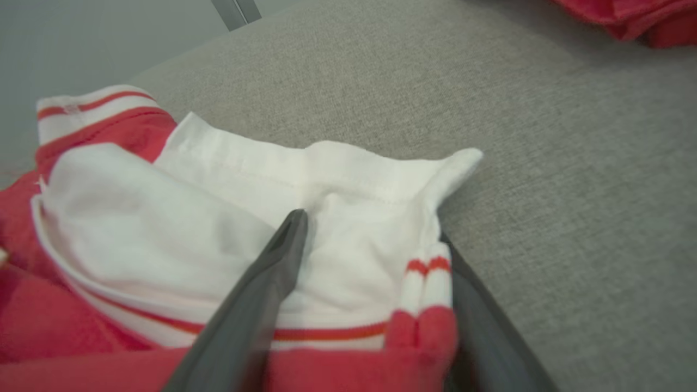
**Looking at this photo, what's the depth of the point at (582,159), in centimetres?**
About 8.9cm from the camera.

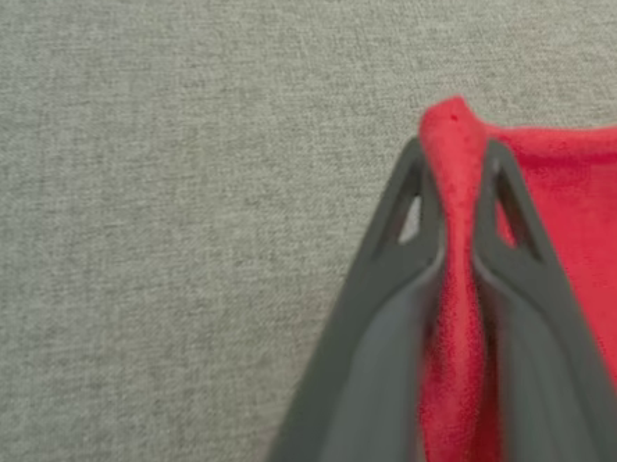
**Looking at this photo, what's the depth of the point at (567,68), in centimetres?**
About 19.6cm from the camera.

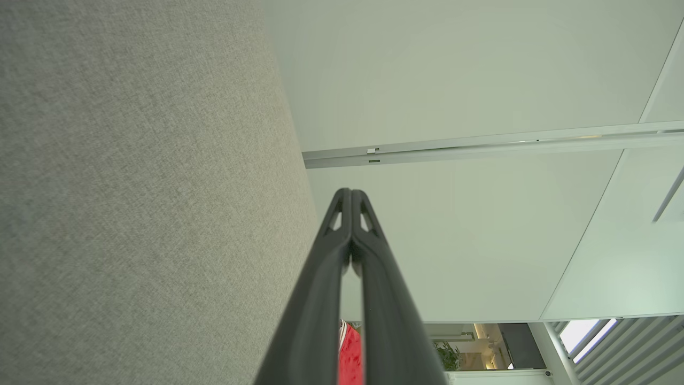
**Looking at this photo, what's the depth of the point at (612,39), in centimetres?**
About 58.0cm from the camera.

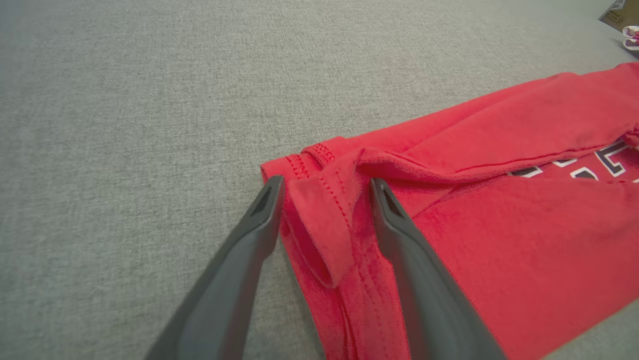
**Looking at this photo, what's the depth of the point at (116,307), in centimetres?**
About 8.7cm from the camera.

